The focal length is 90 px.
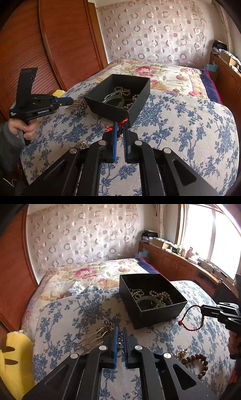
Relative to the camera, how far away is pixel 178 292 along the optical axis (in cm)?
19.2

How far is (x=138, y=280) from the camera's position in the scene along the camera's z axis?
9.65 inches

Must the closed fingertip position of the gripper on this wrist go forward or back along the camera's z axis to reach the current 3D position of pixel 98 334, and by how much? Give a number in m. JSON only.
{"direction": "forward", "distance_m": 0.041}

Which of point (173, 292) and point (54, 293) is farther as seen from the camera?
point (54, 293)

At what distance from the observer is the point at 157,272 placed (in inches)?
40.81

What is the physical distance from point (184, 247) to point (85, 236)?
2.040 metres

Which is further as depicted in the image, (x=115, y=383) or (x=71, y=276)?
(x=71, y=276)

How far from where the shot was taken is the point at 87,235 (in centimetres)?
132.8

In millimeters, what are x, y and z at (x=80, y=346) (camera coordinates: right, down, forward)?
(-74, 75, 149)

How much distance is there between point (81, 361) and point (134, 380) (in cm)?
10.2

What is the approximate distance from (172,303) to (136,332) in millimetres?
127

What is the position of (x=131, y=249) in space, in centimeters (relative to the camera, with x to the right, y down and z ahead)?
(25.2, -131.3, 184.5)

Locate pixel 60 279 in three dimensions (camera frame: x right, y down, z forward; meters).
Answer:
(-0.666, -0.308, 0.848)

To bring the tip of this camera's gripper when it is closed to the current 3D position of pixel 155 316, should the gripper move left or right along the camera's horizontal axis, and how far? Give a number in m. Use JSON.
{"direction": "right", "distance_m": 0.066}

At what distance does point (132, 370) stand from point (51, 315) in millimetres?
228

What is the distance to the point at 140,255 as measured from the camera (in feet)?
5.198

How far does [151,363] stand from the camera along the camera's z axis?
0.057 m

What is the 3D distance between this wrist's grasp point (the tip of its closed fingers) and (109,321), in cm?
6.8

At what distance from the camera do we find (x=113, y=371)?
124 mm

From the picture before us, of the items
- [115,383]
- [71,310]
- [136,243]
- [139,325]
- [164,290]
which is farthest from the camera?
[136,243]

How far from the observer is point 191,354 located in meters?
0.136

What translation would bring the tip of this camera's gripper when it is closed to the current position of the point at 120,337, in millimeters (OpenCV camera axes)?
(0, 23, 37)

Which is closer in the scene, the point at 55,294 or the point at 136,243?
the point at 55,294

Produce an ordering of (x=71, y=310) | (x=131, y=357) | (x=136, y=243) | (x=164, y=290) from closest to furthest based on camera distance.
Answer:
(x=131, y=357) → (x=71, y=310) → (x=164, y=290) → (x=136, y=243)

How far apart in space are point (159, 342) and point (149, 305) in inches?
3.60

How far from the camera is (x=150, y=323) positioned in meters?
0.177

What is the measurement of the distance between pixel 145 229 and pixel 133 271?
5.103ft
